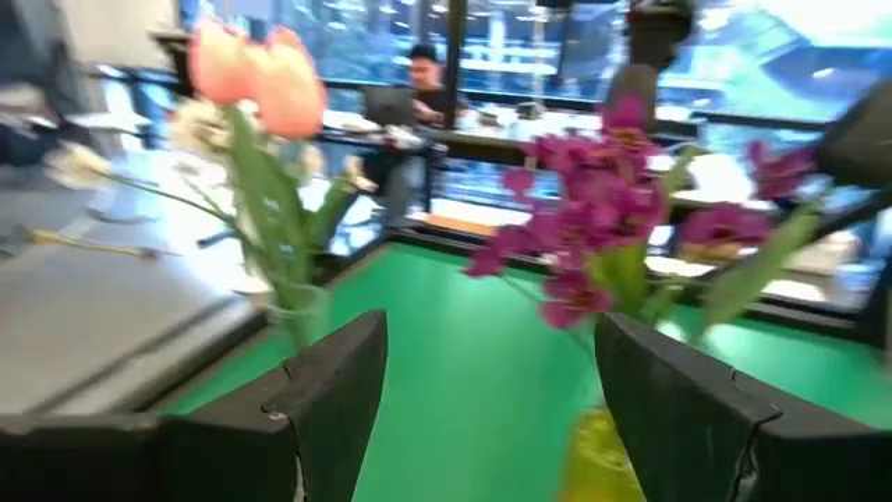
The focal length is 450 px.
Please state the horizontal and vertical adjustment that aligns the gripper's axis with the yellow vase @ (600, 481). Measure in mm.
You'd move 85 mm to the right and 179 mm down.
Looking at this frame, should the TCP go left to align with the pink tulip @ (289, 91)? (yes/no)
yes
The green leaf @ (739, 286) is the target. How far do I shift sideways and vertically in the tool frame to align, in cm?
To center the green leaf @ (739, 286) on the tool axis, the gripper moves 13.4 cm to the right and 3.5 cm down.
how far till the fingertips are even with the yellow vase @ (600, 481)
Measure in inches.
I'd say 4.9 in.
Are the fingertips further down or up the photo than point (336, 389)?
The fingertips are further up in the photo.
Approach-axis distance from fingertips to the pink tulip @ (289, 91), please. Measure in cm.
Around 13.4 cm forward.
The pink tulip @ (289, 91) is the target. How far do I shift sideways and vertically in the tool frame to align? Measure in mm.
In gripper coordinates, pointing the fingers straight at the pink tulip @ (289, 91) calls for a shift of 88 mm to the left and 56 mm up.
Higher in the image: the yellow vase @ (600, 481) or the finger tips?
In the image, the finger tips appear higher than the yellow vase @ (600, 481).
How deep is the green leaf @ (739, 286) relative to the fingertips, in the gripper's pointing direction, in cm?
10.8 cm from the fingertips.
